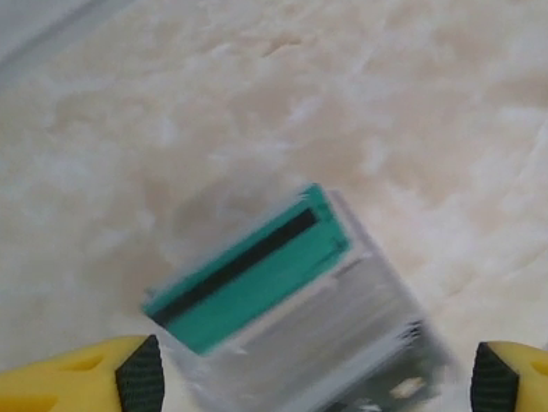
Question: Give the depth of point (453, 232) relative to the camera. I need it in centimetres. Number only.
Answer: 29.8

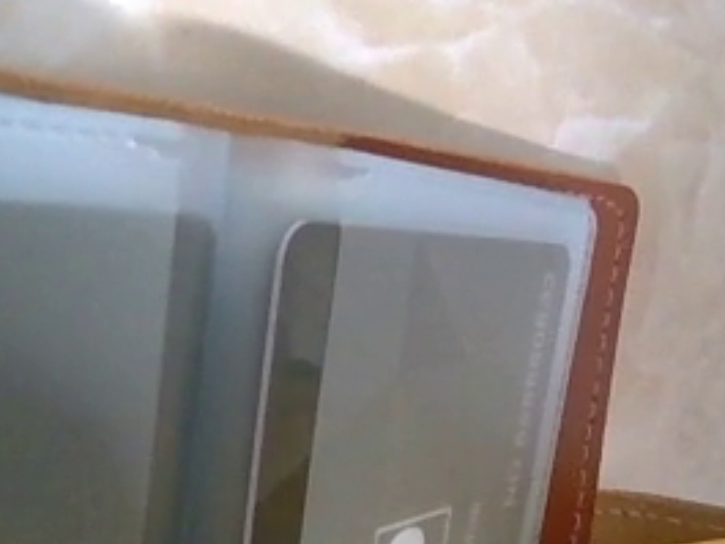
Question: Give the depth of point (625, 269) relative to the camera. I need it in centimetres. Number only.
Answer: 14.5

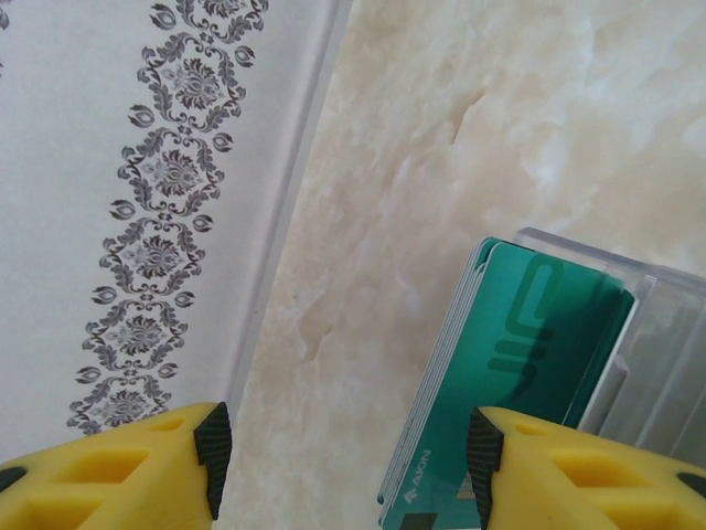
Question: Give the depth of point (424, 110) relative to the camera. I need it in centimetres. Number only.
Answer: 23.4

